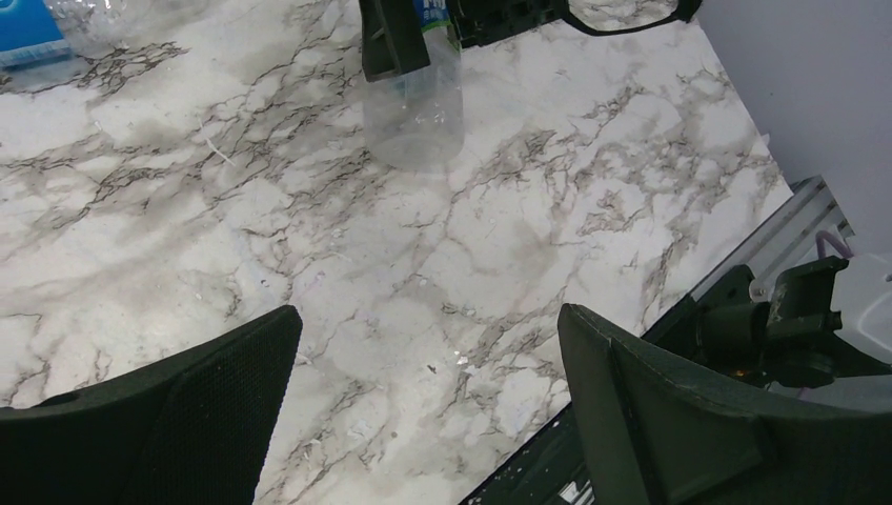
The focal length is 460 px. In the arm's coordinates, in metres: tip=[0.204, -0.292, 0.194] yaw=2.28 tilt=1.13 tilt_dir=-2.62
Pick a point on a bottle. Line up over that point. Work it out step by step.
Bottle: pixel (413, 107)
Going straight down, the gripper lands at: (338, 339)
Offset right in the image ~ 0.050 m
Offset up in the image ~ 0.186 m
Image right, in the arm's axes = (cos(yaw), sin(yaw)) = (cos(2.28), sin(2.28)) = (-0.651, 0.759)
Image up, in the arm's axes = (-sin(yaw), cos(yaw)) = (-0.759, -0.651)
Move = offset right * image right + offset up * image up = 0.050 * (-0.651, 0.759) + 0.186 * (-0.759, -0.651) = (-0.174, -0.083) m
Target = tip + move = (0.204, -0.292) + (-0.174, -0.083) = (0.030, -0.375) m
Length of the move = sqrt((-0.174)**2 + (-0.083)**2) = 0.193 m
Lined up to begin with (within 0.02 m)? 0.193 >= 0.02, so no
